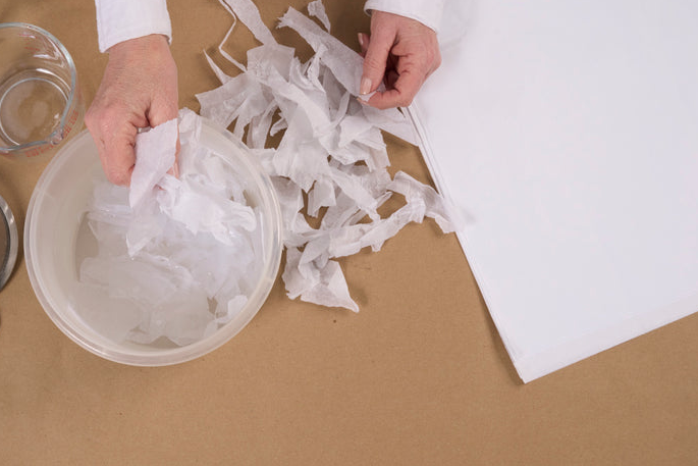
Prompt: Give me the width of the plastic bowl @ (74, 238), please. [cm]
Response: about 23.6 cm

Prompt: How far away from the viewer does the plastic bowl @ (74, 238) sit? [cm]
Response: about 71.5 cm

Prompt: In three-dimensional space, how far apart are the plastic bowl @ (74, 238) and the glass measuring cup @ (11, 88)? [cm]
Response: about 18.1 cm

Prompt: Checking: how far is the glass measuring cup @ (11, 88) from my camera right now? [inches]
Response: about 29.9 in

